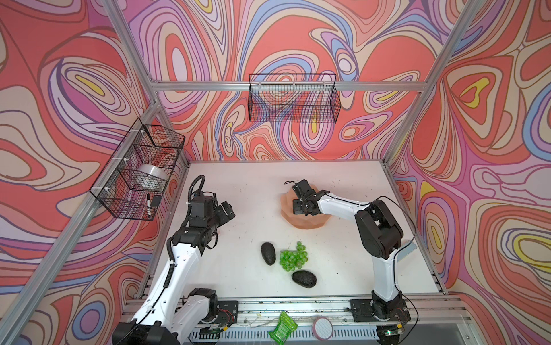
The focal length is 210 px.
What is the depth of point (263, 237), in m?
0.94
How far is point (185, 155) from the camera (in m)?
1.22
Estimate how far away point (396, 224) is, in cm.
56.0
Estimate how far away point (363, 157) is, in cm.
129.0
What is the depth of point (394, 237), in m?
0.56
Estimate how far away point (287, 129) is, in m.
1.12
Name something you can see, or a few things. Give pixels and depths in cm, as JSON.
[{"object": "dark avocado lying front", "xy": [306, 279], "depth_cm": 77.4}, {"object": "green fake grape bunch", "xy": [290, 260], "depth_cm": 80.5}, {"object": "dark avocado upright", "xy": [268, 252], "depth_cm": 84.0}, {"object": "white tape roll", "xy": [155, 173], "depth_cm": 73.7}, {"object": "round white pink disc", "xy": [323, 328], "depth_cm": 67.3}, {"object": "pink faceted fruit bowl", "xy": [302, 221], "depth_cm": 99.1}]
